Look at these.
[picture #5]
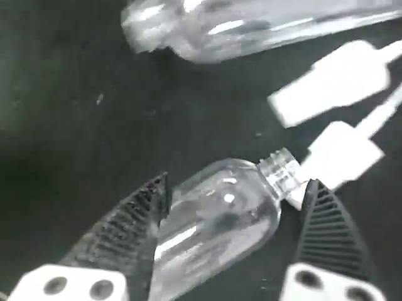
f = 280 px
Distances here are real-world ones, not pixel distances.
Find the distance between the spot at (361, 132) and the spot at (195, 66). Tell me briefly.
I get 85 millimetres.

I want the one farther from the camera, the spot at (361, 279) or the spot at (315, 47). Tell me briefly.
Farther: the spot at (315, 47)

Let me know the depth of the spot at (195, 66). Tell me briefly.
It's roughly 140 millimetres from the lens.

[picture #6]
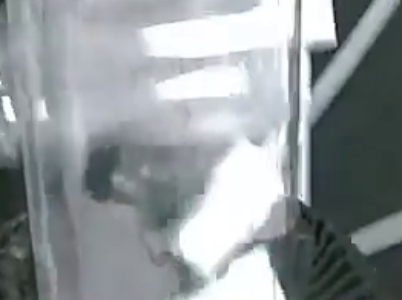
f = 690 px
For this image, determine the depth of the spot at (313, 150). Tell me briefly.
About 236 millimetres from the camera.

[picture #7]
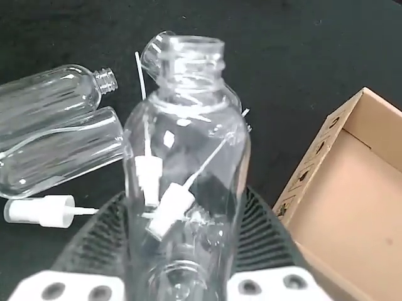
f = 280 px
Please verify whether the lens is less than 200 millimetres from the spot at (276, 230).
yes

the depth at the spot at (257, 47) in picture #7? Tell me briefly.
I'd estimate 292 millimetres.

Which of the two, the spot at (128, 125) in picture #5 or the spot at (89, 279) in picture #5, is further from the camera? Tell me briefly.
The spot at (128, 125) in picture #5 sits farther back.

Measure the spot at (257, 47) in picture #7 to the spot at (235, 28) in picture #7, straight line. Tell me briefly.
About 31 millimetres apart.

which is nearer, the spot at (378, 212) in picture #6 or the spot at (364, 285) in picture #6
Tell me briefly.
The nearer one is the spot at (364, 285) in picture #6.

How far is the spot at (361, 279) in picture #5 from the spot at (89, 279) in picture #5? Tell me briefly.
Straight line: 71 millimetres.

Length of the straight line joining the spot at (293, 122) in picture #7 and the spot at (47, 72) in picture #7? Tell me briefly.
Close to 225 millimetres.

